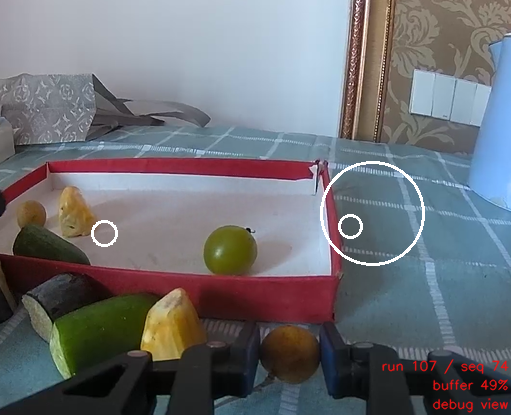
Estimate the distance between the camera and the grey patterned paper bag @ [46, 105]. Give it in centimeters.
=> 55.9 cm
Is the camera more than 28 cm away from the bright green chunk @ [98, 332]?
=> No
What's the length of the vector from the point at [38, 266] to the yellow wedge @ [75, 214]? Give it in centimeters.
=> 8.6 cm
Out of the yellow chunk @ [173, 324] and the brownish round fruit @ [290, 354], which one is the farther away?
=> The yellow chunk
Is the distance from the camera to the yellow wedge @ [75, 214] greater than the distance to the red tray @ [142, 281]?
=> Yes
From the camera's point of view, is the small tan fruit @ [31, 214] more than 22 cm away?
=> Yes
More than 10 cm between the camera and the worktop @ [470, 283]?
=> Yes
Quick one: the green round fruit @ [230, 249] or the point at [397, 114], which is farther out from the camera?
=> The point at [397, 114]
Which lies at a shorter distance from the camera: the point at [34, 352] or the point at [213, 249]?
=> The point at [34, 352]
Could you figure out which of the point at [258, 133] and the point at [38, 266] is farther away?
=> The point at [258, 133]
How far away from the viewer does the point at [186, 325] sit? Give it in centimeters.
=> 15.4 cm
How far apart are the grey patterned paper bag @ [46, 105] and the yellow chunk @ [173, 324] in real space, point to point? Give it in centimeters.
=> 58.9 cm
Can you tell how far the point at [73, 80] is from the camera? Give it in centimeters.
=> 53.6 cm
